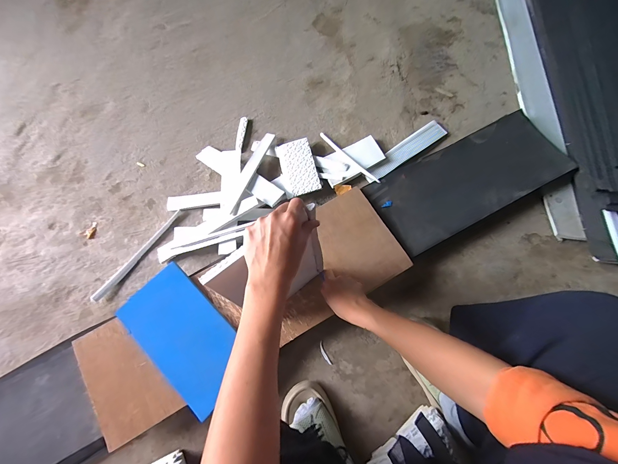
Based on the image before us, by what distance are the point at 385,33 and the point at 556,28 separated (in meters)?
0.47

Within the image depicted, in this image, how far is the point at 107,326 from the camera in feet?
1.85

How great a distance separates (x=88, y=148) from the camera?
78.0 cm

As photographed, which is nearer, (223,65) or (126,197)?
(126,197)

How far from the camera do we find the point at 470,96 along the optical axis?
0.83 meters

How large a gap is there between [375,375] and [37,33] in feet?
4.94

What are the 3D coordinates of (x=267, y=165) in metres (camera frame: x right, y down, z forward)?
(-0.115, -0.186, 0.762)

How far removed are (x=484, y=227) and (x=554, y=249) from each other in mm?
184

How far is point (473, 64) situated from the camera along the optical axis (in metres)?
0.86

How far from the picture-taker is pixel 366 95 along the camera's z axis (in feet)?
2.72

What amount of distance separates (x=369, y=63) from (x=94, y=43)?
0.93 metres

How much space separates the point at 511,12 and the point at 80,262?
150.9cm

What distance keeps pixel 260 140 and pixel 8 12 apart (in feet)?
3.53

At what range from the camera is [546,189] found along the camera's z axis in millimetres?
715

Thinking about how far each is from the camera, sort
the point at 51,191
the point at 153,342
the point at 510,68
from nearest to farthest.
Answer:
1. the point at 153,342
2. the point at 51,191
3. the point at 510,68

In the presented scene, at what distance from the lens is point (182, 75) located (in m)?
0.86

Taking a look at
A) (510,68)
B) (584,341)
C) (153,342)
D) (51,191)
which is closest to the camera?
(584,341)

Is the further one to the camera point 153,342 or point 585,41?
point 585,41

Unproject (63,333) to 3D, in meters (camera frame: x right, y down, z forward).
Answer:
(-0.569, 0.234, 0.626)

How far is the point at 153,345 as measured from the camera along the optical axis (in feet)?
1.77

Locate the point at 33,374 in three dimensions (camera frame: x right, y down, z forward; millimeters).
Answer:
(-569, 295, 560)

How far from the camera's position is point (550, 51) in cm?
76.8

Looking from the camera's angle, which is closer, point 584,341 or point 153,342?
point 584,341
